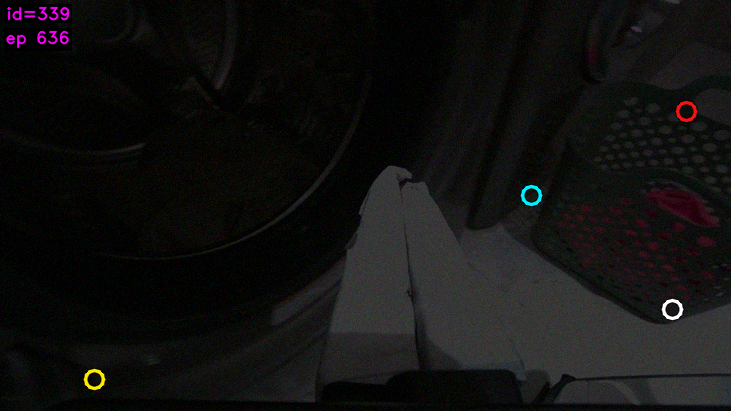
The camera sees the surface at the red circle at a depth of 25.9 in.
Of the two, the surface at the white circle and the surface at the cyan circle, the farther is the surface at the cyan circle.
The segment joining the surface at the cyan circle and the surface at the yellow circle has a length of 35.9 in.
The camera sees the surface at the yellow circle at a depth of 10.5 in.
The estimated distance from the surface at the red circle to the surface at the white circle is 14.2 in.
